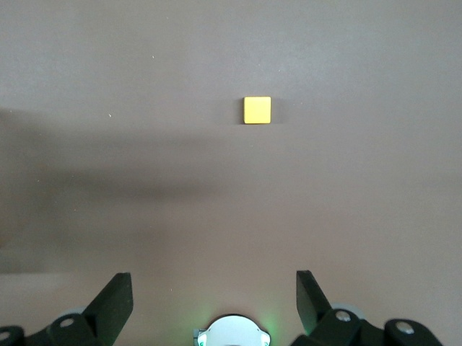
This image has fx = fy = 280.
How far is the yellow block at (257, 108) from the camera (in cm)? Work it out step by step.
Real size ≈ 5.2 cm
Edge pixels: (257, 96), (257, 123)
Apparent size = 123 - 96 = 27 px
Distance = focal length × real size / apparent size = 280 × 5.2 / 27 = 53.9 cm
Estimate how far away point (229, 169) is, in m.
0.621
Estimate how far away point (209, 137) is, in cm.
60.2
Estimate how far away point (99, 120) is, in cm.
59.2
